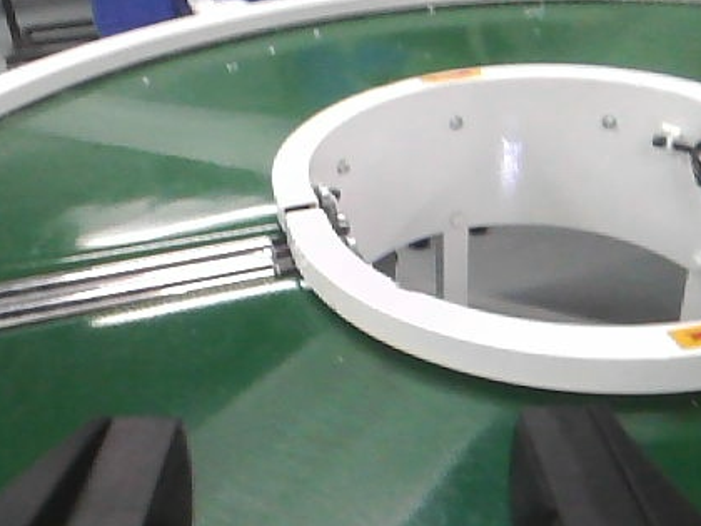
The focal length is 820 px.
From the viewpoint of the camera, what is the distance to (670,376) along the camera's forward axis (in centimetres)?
58.9

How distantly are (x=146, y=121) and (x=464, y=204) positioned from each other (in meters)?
0.47

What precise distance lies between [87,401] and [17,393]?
64mm

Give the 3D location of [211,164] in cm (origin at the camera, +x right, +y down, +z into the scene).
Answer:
(-17.3, -12.2, 102.2)

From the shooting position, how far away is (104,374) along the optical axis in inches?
26.58

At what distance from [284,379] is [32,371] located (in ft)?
0.70

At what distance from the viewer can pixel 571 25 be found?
142.0 cm

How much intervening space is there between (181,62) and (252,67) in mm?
136

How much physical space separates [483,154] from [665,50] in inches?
14.24

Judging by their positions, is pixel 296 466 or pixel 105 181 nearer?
pixel 296 466

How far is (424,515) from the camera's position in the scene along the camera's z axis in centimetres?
52.8

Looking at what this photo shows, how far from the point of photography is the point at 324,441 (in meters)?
0.59

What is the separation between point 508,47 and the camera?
1.34 meters

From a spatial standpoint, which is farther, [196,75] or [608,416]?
[196,75]

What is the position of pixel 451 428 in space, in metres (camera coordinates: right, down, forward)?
(0.073, 0.119, 0.593)

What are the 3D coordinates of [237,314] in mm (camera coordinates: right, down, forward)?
(-101, 47, 738)

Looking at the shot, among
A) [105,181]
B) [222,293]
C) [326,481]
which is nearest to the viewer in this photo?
[326,481]

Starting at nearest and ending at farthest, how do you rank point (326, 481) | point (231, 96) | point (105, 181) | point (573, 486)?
point (573, 486), point (326, 481), point (105, 181), point (231, 96)

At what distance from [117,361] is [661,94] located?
73.3cm

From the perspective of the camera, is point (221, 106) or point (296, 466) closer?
point (296, 466)

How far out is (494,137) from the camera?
1149mm

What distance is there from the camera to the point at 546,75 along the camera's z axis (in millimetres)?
1106

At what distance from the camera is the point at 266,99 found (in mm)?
1218
